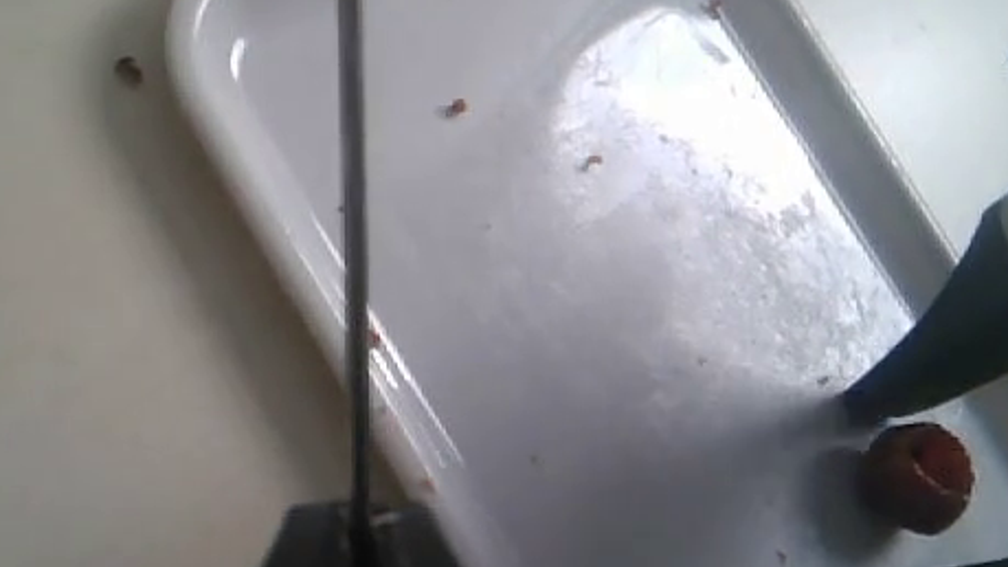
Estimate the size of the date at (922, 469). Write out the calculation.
Real span ~ 2.6 cm
Edge pixels: (884, 517), (951, 436)
Span in pixels = sqrt((951 - 884)**2 + (517 - 436)**2) = 105 px
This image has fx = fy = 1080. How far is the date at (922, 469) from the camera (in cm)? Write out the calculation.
Depth = focal length * real span / span in pixels = 1080 * 2.6 / 105 = 26.7 cm
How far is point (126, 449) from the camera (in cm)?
19.7
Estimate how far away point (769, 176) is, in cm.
29.8
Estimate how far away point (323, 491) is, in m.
0.212
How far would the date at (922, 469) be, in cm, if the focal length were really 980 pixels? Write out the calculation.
Depth = focal length * real span / span in pixels = 980 * 2.6 / 105 = 24.3 cm
